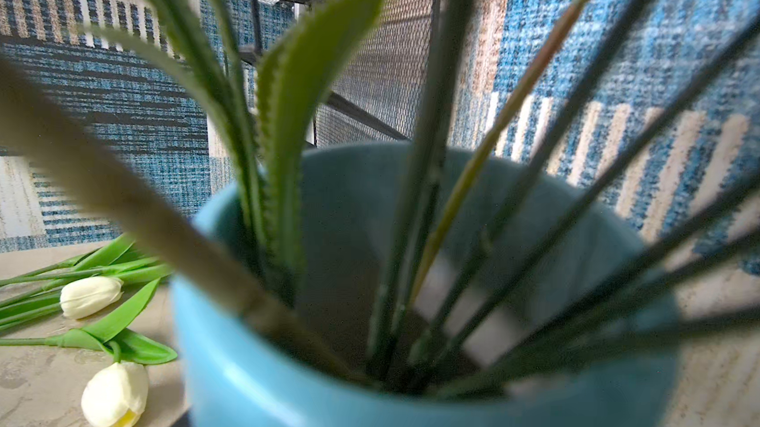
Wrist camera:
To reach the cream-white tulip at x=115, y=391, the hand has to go left.
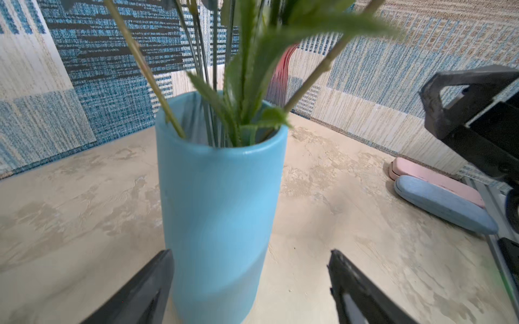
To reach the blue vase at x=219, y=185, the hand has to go left.
